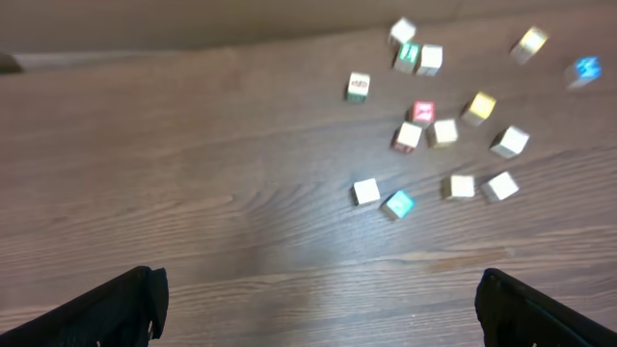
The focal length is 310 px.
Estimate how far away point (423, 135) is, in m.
0.502
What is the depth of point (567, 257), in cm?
45.7
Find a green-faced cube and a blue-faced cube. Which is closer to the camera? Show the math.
Green-faced cube: pixel (408, 54), depth ≈ 50.1 cm
Blue-faced cube: pixel (399, 205), depth ≈ 44.4 cm
Compare the depths: 44.4 < 50.1
Answer: blue-faced cube
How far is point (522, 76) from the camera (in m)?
0.525
